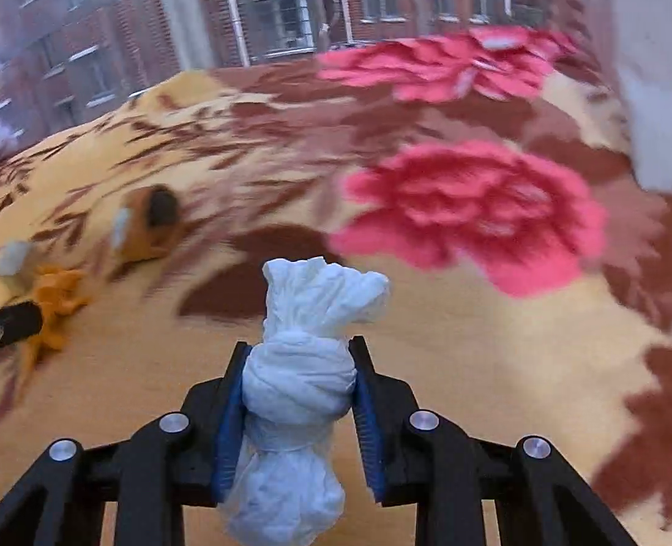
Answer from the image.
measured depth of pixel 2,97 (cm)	51.5
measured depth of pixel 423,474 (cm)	6.7
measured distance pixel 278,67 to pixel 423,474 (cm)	57.6
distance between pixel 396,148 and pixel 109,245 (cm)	25.5
